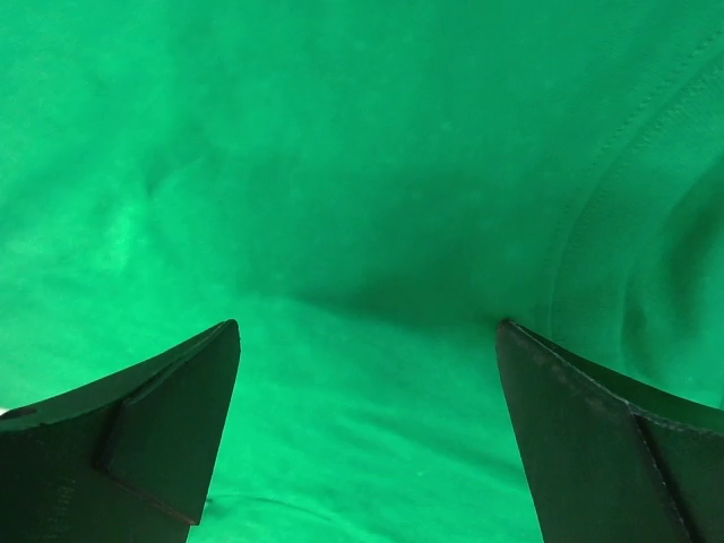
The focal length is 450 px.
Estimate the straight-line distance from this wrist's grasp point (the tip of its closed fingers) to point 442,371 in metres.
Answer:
0.034

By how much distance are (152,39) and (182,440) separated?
0.364 ft

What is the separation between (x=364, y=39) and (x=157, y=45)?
62mm

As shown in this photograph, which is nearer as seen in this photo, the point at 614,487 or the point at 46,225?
the point at 614,487

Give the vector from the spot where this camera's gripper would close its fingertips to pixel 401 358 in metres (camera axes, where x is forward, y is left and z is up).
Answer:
(0.013, -0.012, -0.011)

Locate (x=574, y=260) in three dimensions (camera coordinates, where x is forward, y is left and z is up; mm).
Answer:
(128, -59, 5)

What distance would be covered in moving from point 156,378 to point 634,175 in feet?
0.406

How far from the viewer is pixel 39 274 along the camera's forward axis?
0.633ft

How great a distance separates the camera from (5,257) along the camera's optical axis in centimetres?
19.2

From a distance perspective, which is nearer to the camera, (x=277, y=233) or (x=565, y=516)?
(x=565, y=516)

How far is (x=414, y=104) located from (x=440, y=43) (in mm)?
16

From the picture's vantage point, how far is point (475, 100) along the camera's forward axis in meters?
0.113

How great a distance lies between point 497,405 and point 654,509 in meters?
0.096

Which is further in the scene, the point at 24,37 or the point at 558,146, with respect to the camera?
the point at 24,37

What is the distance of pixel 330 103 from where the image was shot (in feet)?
0.403

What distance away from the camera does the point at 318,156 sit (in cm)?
13.1

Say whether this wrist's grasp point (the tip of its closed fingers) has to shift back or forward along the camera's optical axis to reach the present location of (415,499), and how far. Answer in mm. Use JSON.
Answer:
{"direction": "forward", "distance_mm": 55}

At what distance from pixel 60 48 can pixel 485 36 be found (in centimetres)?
12.7

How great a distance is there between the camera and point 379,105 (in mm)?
120

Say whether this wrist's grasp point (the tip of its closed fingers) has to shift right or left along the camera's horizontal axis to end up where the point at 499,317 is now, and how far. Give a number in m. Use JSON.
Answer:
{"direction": "right", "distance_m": 0.043}

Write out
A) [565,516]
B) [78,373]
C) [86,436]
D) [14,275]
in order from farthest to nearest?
[78,373], [14,275], [565,516], [86,436]

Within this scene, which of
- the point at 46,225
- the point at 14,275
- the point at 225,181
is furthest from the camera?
the point at 14,275

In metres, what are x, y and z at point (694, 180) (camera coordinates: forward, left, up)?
(0.109, -0.080, 0.024)

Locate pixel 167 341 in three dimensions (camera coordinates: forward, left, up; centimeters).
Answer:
(19.0, 8.7, -2.7)

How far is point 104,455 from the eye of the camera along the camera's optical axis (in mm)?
74

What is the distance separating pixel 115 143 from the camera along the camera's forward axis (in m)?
0.148

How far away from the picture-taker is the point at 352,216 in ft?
0.453
